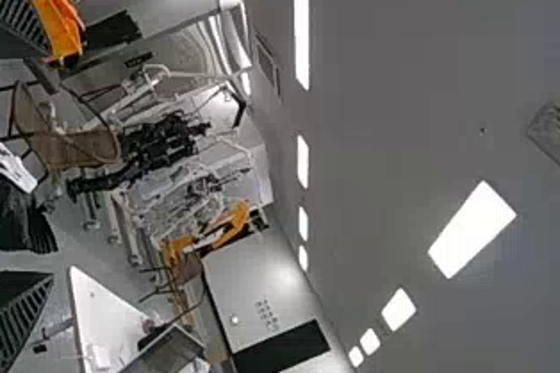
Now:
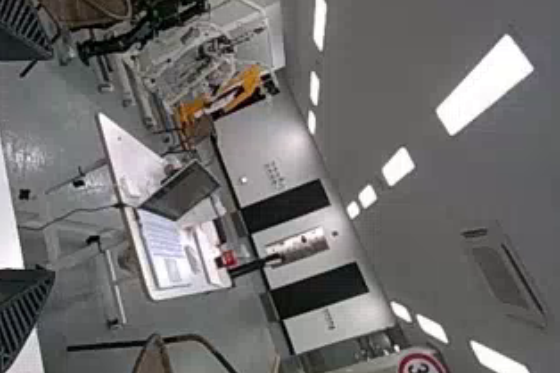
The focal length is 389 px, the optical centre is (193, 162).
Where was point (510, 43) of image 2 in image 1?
[489, 189]
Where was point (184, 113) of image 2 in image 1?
[172, 249]
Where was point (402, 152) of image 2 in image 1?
[400, 294]
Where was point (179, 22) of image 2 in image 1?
[167, 163]
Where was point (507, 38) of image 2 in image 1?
[484, 184]
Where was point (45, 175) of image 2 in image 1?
hidden
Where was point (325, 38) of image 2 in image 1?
[309, 177]
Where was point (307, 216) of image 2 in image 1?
[306, 364]
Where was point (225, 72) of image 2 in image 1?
[214, 208]
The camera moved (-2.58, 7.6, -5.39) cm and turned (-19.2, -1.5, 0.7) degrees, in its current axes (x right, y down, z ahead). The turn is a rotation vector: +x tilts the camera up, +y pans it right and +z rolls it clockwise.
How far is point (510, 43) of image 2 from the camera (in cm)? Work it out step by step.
Match in image 1: (489, 189)
Lens distortion: small
Corrected for the turn = (489, 189) rotated by (19.2, 1.5, -0.7) degrees = (516, 51)
Parallax in y = 51 - 43 = 8 px, too small to triangulate
Depth ≈ 222.0 cm
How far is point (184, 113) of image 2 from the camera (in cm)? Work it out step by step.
Match in image 1: (172, 249)
Lens distortion: small
Corrected for the turn = (172, 249) rotated by (19.2, 1.5, -0.7) degrees = (183, 117)
Parallax in y = 117 - 113 = 4 px, too small to triangulate
Depth ≈ 667.4 cm
